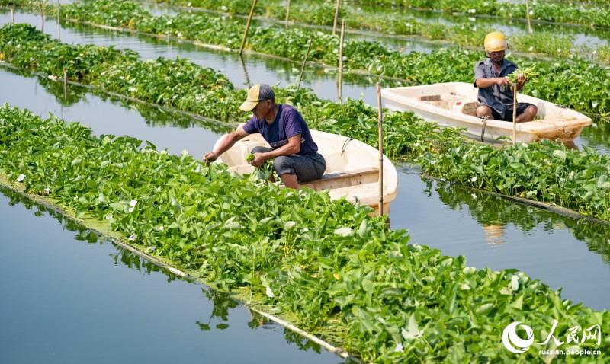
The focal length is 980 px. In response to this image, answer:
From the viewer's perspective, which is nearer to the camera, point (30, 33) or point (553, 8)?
point (30, 33)

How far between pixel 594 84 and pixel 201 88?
5639 mm

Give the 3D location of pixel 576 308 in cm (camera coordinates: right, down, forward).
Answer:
(152, 71, 548)

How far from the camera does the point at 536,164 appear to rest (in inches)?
372

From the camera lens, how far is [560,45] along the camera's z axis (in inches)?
730

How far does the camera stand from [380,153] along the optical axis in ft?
26.2

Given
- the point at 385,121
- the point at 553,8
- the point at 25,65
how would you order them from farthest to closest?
the point at 553,8 > the point at 25,65 > the point at 385,121

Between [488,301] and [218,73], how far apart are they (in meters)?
10.5

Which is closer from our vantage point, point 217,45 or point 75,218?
point 75,218

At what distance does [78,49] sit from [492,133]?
9.08 metres

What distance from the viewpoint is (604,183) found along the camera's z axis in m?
8.73

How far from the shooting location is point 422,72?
1580 cm

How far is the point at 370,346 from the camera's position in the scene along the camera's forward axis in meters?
5.79

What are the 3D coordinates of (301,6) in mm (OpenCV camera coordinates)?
(-98, -5042, 28203)

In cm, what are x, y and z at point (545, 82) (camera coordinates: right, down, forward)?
(338, -140, 1381)

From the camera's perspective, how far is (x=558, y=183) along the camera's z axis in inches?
364

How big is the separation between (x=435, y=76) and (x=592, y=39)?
686 cm

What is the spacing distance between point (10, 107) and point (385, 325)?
26.5ft

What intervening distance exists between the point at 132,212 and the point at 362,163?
7.78 ft

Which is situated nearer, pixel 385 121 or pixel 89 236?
pixel 89 236

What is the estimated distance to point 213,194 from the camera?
8.00m

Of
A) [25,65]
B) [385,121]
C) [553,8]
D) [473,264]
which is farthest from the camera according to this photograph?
[553,8]

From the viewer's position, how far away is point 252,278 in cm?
690
